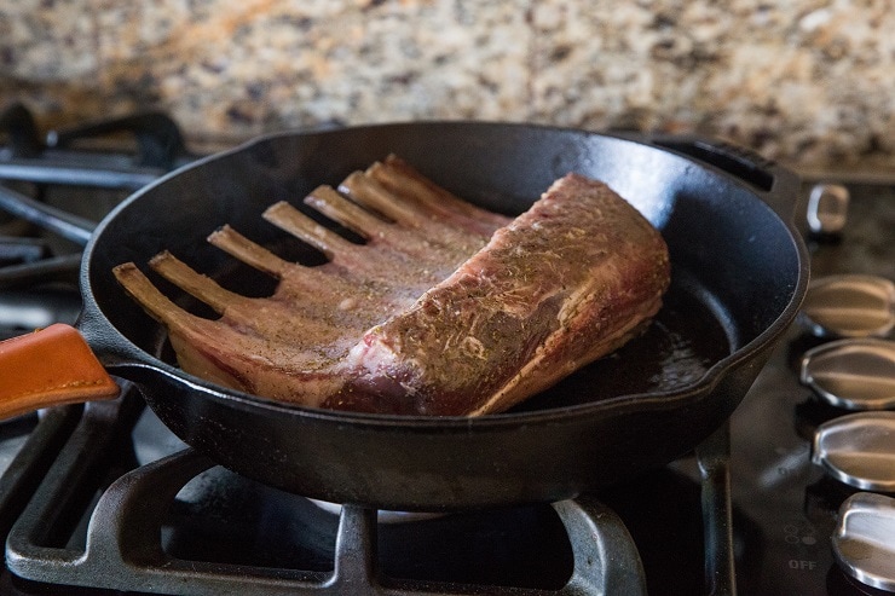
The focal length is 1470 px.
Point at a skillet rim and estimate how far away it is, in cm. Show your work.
Pixel: (440, 422)
Endpoints: (78, 325), (803, 289)
Span in pixels = √((803 - 78)² + (325 - 289)²) = 726 px
Physical span ≈ 30.0 cm
Depth = focal length × physical span / span in pixels = 1470 × 30.0 / 726 = 60.7 cm
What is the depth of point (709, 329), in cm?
79.0
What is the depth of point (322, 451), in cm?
60.4
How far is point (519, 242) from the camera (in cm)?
73.0
